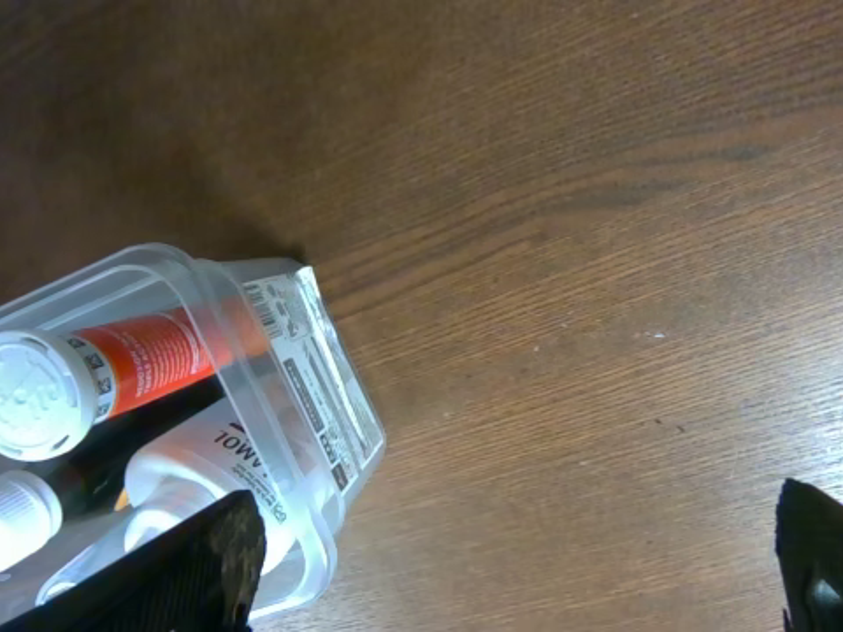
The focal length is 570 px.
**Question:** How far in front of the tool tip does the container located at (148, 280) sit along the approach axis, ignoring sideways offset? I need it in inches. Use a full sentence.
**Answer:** Along the gripper's pointing direction, the container located at (148, 280) lies ahead of the fingertips by 3.7 inches.

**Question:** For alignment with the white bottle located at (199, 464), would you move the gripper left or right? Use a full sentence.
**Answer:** In this image, the white bottle located at (199, 464) sits on the gripper's left.

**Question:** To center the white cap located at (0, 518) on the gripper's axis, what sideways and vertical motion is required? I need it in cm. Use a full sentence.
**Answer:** In the gripper frame, pointing the fingers straight at the white cap located at (0, 518) calls for a shift of 16.4 centimetres left and 6.8 centimetres down.

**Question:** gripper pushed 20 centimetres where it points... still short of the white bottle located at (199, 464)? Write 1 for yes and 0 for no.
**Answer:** 0

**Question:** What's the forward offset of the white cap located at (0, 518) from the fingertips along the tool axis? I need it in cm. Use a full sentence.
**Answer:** The white cap located at (0, 518) lies ahead of the gripper tips, along the gripper axis, by 6.9 centimetres.

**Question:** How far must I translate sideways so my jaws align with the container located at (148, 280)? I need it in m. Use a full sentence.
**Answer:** I need to move sideways to line up with the container located at (148, 280), and the move is 0.111 metres left.

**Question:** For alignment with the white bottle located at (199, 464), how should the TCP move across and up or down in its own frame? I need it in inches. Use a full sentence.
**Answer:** To line the gripper up with the white bottle located at (199, 464) in its own frame, it should move 4.0 inches left and 2.2 inches down.

